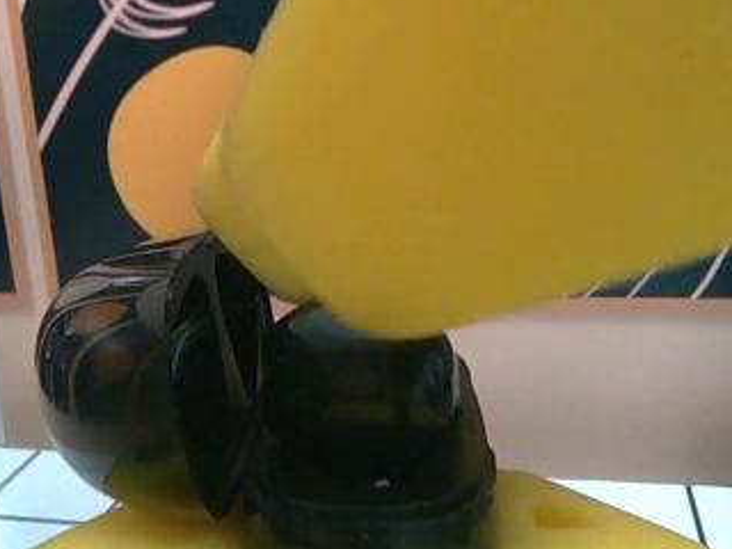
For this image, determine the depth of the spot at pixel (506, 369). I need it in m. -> About 0.728 m.
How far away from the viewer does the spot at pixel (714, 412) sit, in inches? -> About 27.7 in.
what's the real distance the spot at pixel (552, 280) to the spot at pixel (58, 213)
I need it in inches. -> About 30.5 in.
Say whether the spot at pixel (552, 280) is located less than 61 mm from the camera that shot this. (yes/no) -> Yes.
